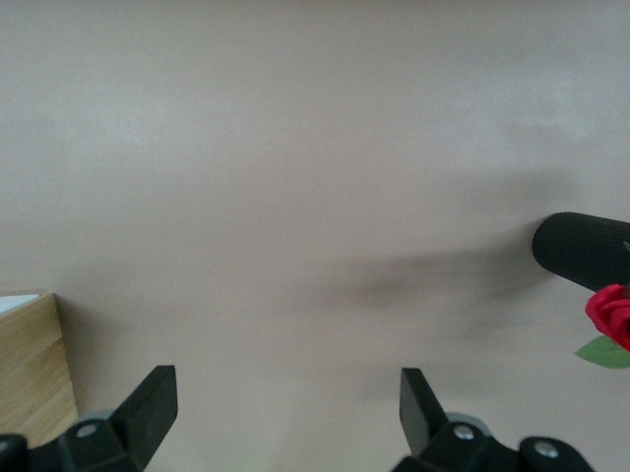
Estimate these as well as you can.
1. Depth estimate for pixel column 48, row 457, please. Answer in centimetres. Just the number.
10.3
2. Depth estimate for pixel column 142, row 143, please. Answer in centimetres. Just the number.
55.1
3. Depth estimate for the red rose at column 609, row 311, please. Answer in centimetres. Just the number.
23.6
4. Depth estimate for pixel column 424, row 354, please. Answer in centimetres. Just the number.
61.1
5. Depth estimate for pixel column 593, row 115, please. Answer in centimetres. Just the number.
54.3
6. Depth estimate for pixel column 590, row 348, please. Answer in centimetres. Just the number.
42.4
